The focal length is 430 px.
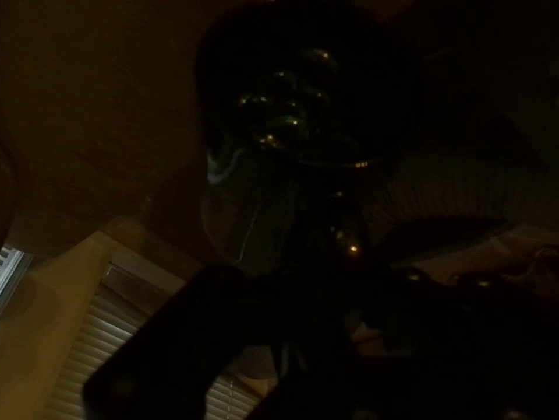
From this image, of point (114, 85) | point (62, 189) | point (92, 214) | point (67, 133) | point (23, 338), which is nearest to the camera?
point (114, 85)

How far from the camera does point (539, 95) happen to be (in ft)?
1.43

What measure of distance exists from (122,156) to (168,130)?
7.5cm

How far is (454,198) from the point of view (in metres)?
0.58

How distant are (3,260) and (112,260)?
260 mm

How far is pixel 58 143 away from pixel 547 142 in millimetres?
487

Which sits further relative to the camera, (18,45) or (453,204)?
(453,204)

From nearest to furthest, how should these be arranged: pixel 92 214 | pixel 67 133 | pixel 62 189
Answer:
1. pixel 67 133
2. pixel 62 189
3. pixel 92 214

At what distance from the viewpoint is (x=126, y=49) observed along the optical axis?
13.92 inches

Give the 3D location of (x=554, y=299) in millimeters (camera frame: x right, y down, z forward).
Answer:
(432, 141, 701)

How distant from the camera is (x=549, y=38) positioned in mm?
421

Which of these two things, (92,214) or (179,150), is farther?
(92,214)

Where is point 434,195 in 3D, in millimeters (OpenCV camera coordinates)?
(208, -19, 590)

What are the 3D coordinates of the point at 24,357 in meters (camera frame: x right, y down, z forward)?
(-0.497, 0.287, 0.804)

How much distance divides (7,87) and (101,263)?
2.112 feet

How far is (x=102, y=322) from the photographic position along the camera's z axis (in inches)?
38.19

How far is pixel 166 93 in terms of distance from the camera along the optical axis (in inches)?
15.03

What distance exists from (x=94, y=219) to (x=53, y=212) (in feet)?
0.18

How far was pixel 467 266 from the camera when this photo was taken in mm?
745

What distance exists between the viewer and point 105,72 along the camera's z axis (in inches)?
14.77

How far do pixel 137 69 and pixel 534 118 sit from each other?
1.247 ft

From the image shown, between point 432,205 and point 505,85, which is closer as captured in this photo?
point 505,85

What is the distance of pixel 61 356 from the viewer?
0.86 m
